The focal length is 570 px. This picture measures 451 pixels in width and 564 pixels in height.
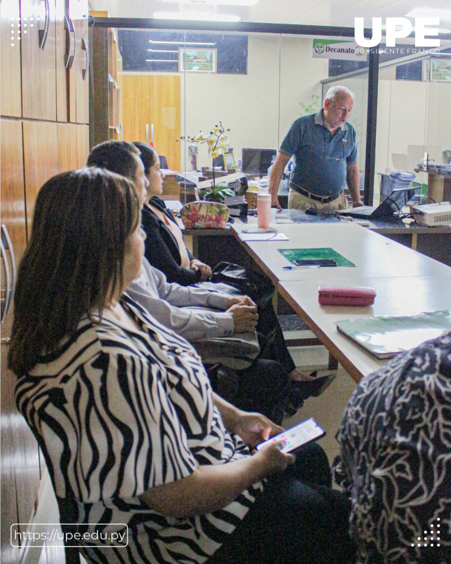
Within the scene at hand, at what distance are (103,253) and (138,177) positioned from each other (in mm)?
1059

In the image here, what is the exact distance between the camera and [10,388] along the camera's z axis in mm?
1366

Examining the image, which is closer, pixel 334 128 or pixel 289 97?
pixel 334 128

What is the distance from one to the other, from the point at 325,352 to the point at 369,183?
2.06m

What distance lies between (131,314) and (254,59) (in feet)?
15.7

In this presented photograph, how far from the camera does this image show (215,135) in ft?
12.1

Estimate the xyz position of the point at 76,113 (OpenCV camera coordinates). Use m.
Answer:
(-0.61, -0.69, 2.33)

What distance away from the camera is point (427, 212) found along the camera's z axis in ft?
10.9

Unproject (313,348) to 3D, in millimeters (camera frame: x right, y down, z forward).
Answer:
(519, 391, 3346)

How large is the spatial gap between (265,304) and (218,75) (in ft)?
11.3

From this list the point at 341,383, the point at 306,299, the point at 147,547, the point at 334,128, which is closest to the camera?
the point at 147,547

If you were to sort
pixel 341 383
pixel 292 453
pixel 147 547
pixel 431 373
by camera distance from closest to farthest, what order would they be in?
pixel 431 373 → pixel 147 547 → pixel 292 453 → pixel 341 383

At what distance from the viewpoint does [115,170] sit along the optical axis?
190 cm

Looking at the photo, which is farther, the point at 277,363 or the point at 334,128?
the point at 334,128

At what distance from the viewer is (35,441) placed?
164cm

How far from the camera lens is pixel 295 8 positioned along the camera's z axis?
23.7ft

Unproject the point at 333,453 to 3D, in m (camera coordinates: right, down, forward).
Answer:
(0.44, 0.69, 2.28)

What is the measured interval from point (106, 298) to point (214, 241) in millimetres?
2469

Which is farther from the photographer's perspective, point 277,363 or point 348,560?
point 277,363

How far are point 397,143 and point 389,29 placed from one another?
3.12 meters

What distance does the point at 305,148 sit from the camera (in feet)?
13.6

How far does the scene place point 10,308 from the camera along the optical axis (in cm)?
133

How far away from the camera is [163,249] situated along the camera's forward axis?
2.28 metres
